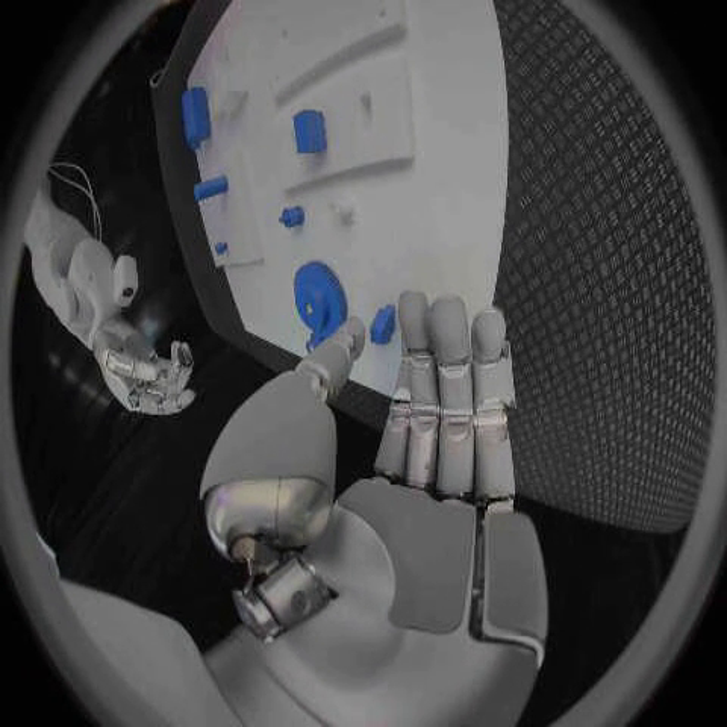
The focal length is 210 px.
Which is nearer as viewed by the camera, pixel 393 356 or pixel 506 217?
pixel 506 217

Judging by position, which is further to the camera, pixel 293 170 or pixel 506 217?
pixel 293 170

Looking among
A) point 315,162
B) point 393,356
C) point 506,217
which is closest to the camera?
point 506,217

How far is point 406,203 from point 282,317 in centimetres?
19.6

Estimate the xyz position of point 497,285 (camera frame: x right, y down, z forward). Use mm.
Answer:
(80, -39, 109)

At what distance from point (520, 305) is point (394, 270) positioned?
86 mm

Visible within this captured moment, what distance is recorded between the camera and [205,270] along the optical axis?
0.358 metres

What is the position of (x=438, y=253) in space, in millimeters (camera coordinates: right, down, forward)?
(44, -55, 117)

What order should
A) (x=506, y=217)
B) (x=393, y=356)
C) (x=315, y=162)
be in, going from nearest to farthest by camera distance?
(x=506, y=217), (x=315, y=162), (x=393, y=356)

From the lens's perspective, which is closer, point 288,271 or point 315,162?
point 315,162

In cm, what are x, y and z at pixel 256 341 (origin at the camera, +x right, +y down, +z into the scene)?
(-20.7, -3.5, 35.5)

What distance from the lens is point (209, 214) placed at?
0.700ft

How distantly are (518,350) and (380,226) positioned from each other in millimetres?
115

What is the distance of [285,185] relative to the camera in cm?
14.0

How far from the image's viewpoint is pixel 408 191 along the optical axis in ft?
0.350

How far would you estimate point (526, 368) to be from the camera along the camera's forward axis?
0.118 m

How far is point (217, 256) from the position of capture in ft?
0.839

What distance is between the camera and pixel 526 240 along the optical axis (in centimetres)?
8.6

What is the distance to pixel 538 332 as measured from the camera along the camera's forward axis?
0.341 ft

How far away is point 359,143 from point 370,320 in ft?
0.356

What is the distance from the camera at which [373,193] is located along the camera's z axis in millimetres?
118

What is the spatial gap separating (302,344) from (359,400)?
0.092m

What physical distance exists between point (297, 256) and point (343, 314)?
68 mm
